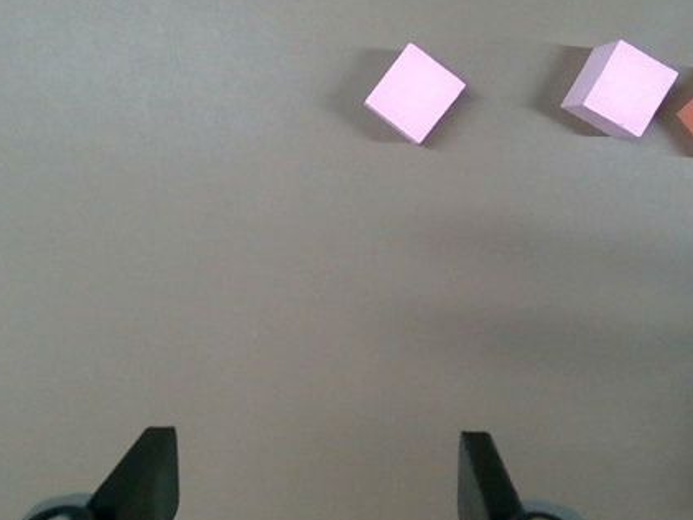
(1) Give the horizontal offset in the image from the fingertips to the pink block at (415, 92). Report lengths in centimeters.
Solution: Right 6 centimeters
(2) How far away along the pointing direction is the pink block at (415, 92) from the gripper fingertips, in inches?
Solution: 15 inches
